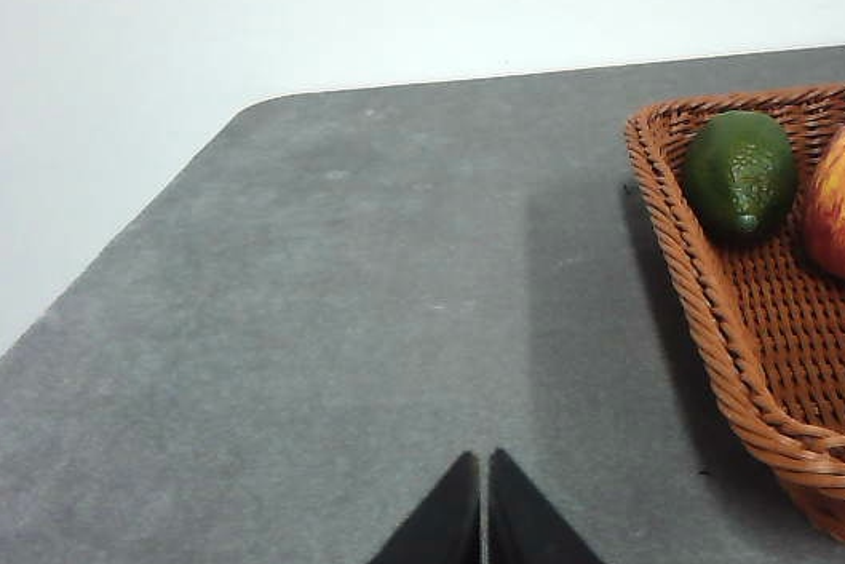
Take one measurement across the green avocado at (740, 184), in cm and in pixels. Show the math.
True size ~ 7.2 cm
Endpoints: (740, 111), (740, 246)
Size in pixels = 246 - 111 = 135 px
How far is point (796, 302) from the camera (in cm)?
33.0
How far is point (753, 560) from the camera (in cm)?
23.5
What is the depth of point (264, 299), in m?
0.397
